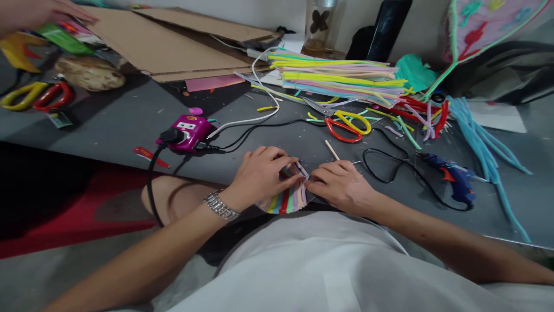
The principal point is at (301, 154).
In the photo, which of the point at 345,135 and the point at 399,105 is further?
the point at 399,105

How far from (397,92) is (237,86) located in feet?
1.358

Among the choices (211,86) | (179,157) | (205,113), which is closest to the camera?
(179,157)

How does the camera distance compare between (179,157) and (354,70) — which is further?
(354,70)

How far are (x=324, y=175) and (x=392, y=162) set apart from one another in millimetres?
189

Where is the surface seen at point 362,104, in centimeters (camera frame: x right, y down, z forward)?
(16.7, -18.3, 38.7)

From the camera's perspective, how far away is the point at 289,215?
29.8 cm

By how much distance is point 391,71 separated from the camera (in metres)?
0.367

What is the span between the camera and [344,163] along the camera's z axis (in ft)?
0.793

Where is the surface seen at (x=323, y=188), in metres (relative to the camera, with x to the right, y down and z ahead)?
(0.035, 0.069, 0.222)

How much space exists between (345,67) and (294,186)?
410 millimetres

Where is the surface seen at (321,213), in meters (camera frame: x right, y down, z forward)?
(0.042, 0.164, 0.299)

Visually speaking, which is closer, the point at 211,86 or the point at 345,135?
the point at 345,135

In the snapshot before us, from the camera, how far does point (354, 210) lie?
0.697ft

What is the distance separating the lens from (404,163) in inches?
12.65

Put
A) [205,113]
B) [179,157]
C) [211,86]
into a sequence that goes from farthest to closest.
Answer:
[211,86] > [205,113] > [179,157]

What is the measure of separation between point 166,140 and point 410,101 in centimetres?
58.7

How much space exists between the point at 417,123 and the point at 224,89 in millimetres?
529

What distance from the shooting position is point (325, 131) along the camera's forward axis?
1.106ft

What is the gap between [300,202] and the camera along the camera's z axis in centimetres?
26.1

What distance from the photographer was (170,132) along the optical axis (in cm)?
26.2

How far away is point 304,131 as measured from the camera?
336mm

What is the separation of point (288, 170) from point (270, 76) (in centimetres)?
34.8
